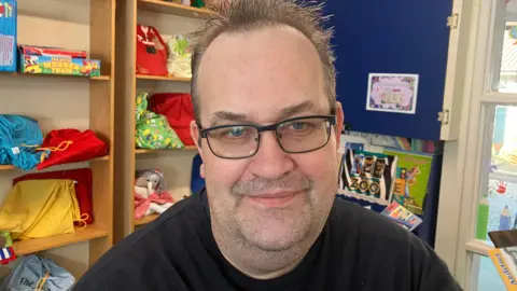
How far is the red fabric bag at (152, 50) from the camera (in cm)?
264.5
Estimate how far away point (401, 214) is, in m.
2.26
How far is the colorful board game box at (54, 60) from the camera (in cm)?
215.6
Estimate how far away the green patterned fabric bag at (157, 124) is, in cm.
258.8
